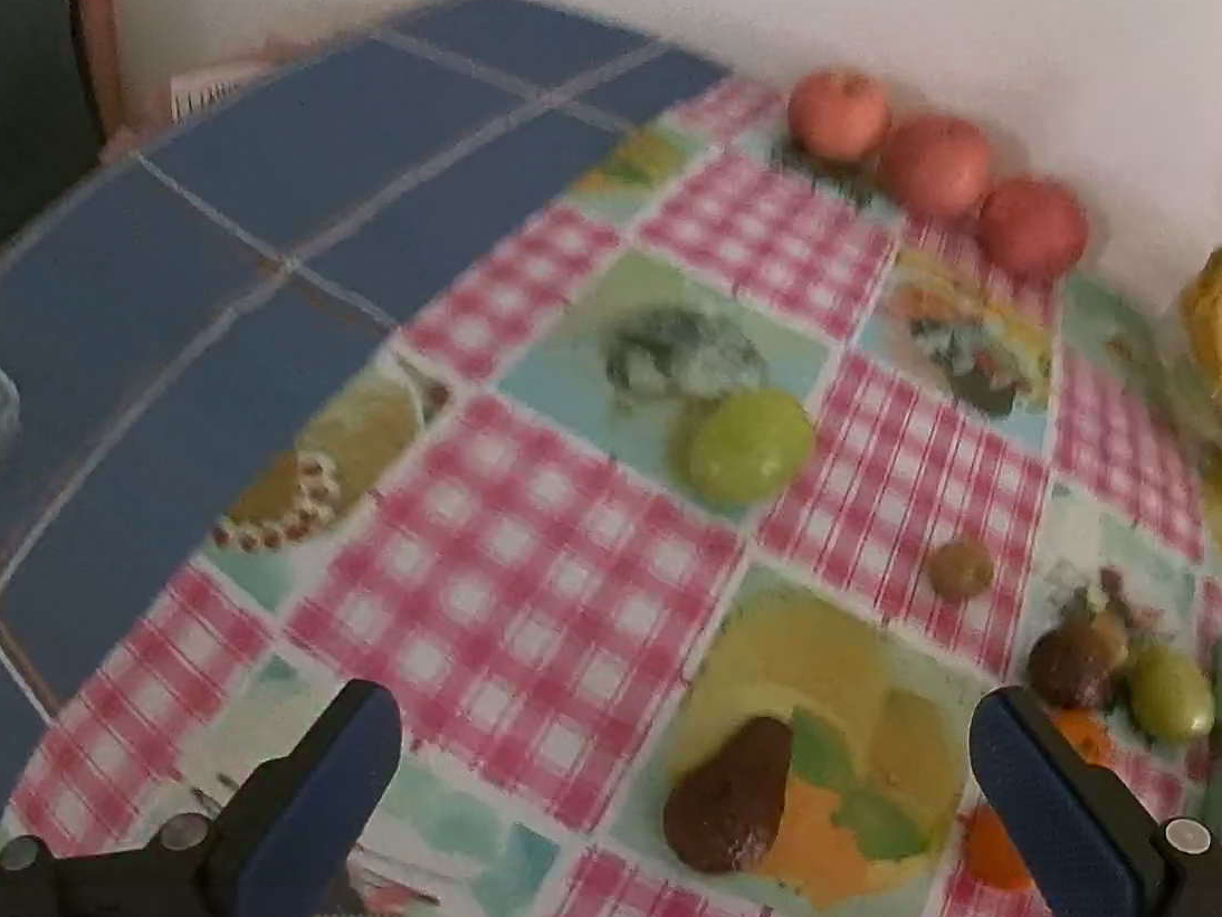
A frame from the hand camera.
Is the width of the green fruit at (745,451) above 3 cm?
yes
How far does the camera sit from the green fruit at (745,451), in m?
0.235 m
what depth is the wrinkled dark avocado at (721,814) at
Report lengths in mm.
172 mm
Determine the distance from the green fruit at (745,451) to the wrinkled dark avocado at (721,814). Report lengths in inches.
4.7 in
